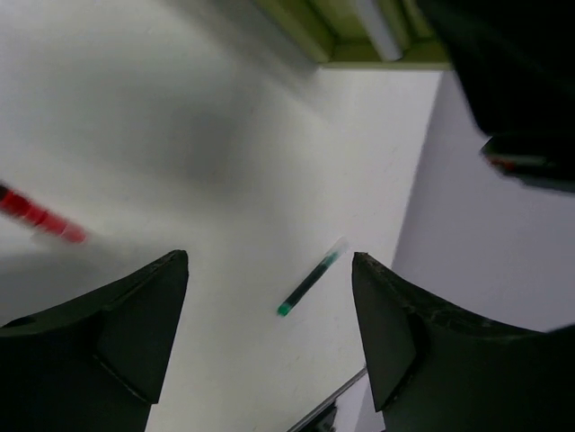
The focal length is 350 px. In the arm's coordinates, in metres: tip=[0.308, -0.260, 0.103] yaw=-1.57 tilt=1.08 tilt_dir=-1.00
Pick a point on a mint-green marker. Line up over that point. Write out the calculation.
Mint-green marker: at (340, 247)
Where the gripper would land: (137, 217)
Error right in the picture ≈ 0.270 m
Error up in the picture ≈ -0.129 m
Picture right, in the arm's axes = (cos(yaw), sin(yaw)) = (cos(-1.57), sin(-1.57)) = (0.001, -1.000)
Picture up, in the arm's axes = (-sin(yaw), cos(yaw)) = (1.000, 0.001)
Move = error right · picture right + error up · picture up = 0.270 · (0.001, -1.000) + (-0.129) · (1.000, 0.001) = (-0.129, -0.270) m
New position = tip + move = (0.308, -0.260) + (-0.129, -0.270) = (0.179, -0.530) m
Length of the move = √((-0.129)² + (-0.270)²) = 0.299 m
Lined up before the move (within 0.02 m)? 0.299 ≥ 0.02, so no
